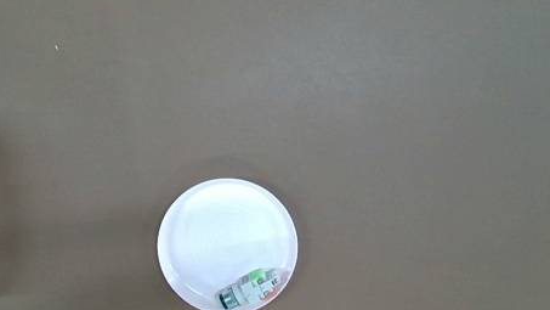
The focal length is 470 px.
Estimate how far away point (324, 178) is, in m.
0.62
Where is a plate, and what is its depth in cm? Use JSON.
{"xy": [225, 229], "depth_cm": 63.0}
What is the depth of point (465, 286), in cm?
63.6
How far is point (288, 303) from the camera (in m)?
0.65
